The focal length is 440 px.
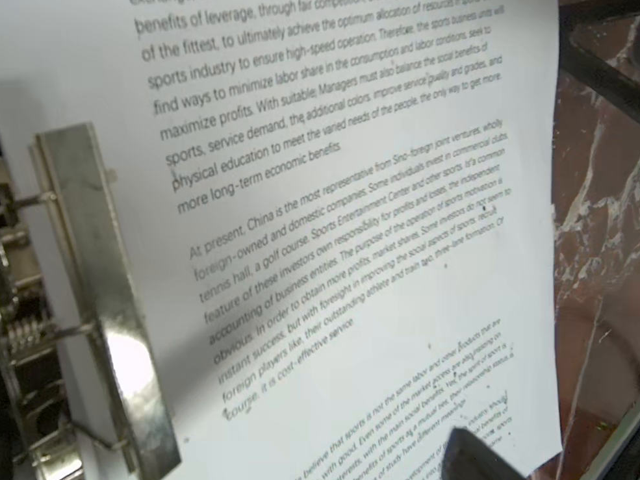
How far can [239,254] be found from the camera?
117 mm

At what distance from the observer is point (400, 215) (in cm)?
16.2

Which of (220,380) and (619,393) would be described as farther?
(619,393)

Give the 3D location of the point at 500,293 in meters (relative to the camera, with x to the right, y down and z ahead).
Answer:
(0.077, 0.021, 0.220)

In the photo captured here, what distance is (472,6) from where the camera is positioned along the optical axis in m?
0.17

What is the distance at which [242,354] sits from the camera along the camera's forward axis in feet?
0.40

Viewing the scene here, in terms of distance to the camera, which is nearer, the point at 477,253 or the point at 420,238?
the point at 420,238

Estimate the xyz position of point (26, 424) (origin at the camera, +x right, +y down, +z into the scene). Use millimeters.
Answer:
(-62, 37, 84)

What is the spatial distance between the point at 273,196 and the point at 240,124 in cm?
2.1

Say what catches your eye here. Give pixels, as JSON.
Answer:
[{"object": "metal spine clip", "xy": [102, 290]}]

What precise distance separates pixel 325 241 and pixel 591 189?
0.21 meters

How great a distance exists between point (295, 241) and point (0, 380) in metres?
0.08

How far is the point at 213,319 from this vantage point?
11.4 centimetres

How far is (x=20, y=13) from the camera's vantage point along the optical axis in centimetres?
7.1

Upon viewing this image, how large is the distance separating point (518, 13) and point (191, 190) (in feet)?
0.53

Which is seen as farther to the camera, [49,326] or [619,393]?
[619,393]

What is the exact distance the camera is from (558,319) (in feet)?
0.92

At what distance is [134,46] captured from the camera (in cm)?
8.7
